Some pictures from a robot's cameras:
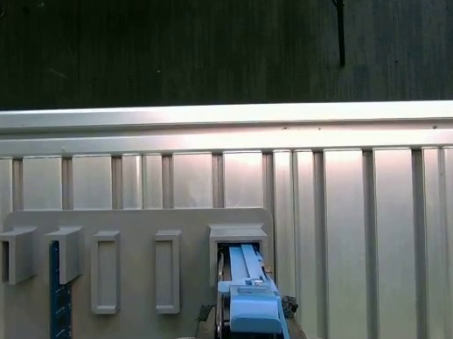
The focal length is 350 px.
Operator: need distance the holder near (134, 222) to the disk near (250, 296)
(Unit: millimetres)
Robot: about 160 mm
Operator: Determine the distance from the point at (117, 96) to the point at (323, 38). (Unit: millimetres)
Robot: about 672 mm
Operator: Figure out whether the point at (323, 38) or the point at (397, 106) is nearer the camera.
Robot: the point at (397, 106)
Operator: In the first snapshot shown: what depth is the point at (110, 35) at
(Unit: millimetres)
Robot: about 1093 mm
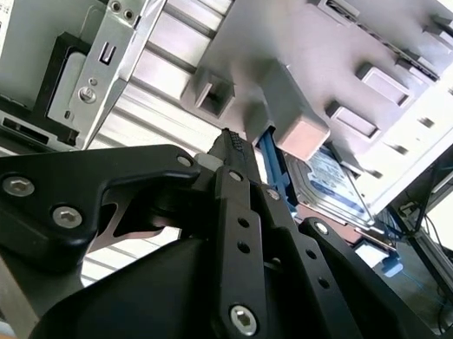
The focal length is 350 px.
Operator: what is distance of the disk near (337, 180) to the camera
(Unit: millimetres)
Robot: about 326 mm
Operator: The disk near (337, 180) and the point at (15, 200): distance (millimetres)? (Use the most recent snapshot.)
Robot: about 295 mm
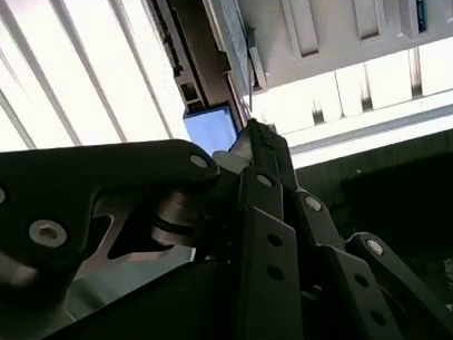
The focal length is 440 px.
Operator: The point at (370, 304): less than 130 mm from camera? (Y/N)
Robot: Y
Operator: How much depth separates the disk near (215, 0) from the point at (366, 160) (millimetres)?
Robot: about 1117 mm
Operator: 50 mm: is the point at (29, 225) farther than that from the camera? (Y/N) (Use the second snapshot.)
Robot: Y
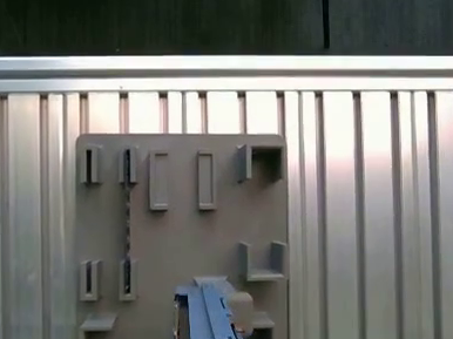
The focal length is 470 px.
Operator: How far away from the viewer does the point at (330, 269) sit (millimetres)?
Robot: about 478 mm
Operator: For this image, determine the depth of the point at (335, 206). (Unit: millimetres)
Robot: about 483 mm
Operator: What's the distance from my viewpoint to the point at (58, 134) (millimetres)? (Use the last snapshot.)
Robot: about 449 mm
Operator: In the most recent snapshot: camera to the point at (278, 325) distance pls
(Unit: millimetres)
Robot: about 460 mm
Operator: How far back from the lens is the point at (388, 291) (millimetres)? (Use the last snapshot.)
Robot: about 485 mm
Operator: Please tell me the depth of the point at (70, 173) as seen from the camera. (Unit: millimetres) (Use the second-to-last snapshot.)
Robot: about 91 mm
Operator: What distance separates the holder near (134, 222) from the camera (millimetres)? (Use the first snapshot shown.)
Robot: about 262 mm
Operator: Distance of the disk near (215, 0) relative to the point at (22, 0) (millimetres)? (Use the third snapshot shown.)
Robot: about 197 mm
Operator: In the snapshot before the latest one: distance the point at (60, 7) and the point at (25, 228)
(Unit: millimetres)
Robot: about 286 mm
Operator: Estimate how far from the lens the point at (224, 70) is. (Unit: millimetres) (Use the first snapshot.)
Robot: about 1091 mm
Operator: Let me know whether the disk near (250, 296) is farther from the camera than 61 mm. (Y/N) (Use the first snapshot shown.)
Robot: Y
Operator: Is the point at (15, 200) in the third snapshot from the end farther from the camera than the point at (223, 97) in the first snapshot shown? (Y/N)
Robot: N
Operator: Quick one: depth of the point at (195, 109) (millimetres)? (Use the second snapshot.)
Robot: about 369 mm
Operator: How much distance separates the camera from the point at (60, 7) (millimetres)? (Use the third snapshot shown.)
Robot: about 317 mm
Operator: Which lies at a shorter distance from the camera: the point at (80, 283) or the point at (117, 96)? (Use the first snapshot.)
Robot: the point at (80, 283)
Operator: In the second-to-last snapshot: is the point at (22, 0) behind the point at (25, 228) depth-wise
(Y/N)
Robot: Y
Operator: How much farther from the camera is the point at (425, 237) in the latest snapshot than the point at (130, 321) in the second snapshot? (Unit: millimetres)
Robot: 432 mm
